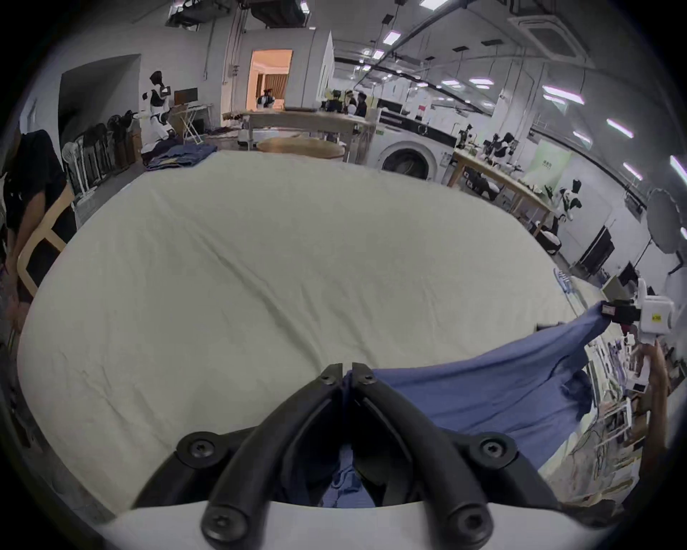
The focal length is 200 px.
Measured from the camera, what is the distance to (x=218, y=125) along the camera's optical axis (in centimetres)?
359.7

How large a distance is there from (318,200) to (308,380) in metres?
0.423

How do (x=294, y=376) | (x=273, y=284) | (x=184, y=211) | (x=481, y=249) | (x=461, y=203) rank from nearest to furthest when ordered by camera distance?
(x=294, y=376) → (x=273, y=284) → (x=184, y=211) → (x=481, y=249) → (x=461, y=203)

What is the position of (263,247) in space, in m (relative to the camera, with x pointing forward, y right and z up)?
(0.332, -0.139, 0.049)

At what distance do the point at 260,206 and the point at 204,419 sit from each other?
418mm

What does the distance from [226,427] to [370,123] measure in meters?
1.465

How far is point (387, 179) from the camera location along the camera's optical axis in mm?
750

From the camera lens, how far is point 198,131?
10.396 ft

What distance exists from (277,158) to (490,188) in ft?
14.063

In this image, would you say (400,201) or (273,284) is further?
(400,201)

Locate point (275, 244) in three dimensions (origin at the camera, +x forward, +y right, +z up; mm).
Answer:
(344, -120, 55)

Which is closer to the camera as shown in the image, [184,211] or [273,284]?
[273,284]

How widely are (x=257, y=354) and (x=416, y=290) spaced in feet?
0.876

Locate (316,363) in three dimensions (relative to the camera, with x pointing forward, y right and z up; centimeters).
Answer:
(22.1, -3.1, -10.1)

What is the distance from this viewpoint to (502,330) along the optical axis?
1.023ft

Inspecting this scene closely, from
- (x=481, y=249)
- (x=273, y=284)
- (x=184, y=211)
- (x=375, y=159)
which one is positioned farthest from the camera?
(x=375, y=159)

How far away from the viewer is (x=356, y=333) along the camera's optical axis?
0.259m

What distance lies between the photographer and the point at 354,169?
0.770 metres

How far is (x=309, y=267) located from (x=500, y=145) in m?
4.747

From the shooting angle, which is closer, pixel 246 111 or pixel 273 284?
pixel 273 284

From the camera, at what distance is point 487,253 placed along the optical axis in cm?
50.9

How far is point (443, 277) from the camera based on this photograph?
37.9cm

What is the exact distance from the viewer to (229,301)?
248 mm
